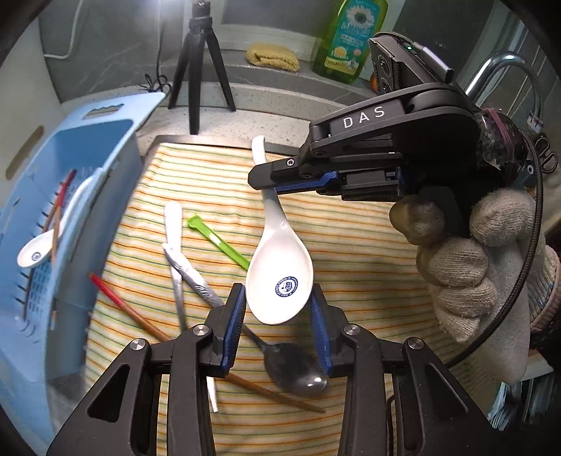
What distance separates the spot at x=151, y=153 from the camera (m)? It's roughly 0.209 m from the lens.
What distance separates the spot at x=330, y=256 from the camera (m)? It's roughly 0.193 m from the lens.
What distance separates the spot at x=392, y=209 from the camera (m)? It's roughly 0.123 m from the lens.
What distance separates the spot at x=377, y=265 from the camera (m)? It's roughly 0.197 m from the lens.
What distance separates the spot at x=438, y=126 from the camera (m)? It's roughly 0.062 m from the lens.
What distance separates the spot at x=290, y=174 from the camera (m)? It's roughly 0.136 m from the lens.
